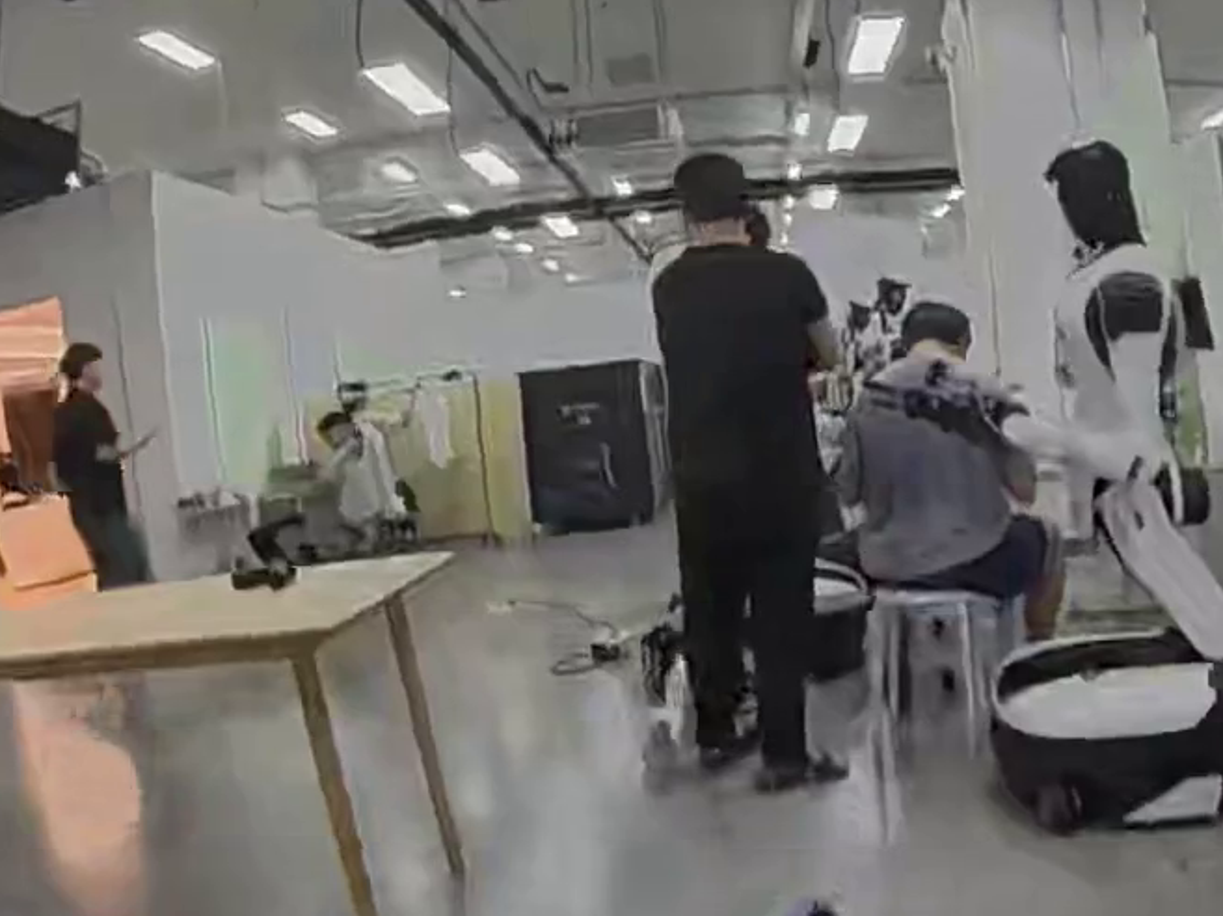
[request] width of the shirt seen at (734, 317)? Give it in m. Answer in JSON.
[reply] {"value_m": 0.36}
